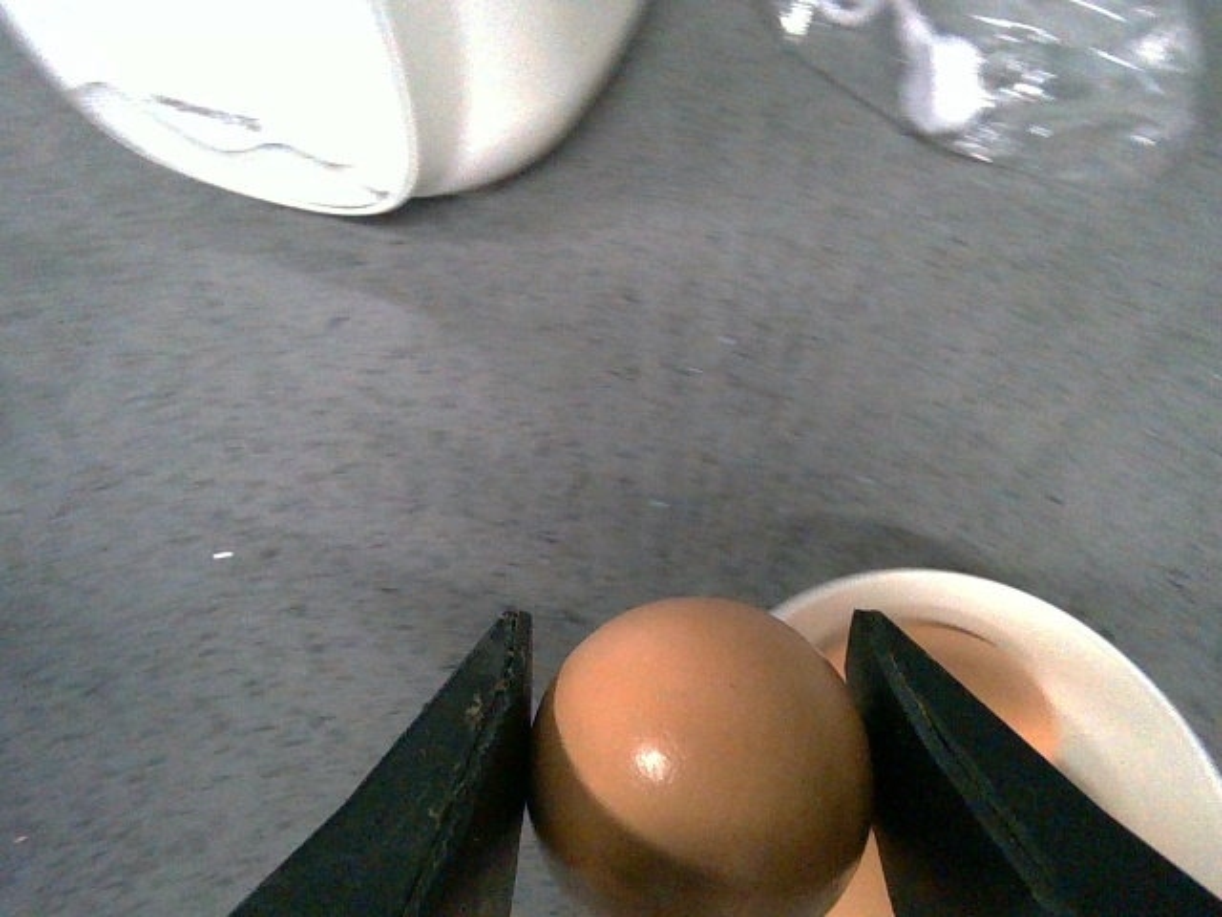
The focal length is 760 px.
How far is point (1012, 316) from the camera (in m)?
0.266
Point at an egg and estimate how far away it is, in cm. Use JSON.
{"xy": [701, 753], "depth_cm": 7.8}
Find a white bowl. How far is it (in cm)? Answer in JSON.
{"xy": [1127, 746], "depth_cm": 16.7}
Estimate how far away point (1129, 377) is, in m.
0.253
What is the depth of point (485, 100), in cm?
23.8
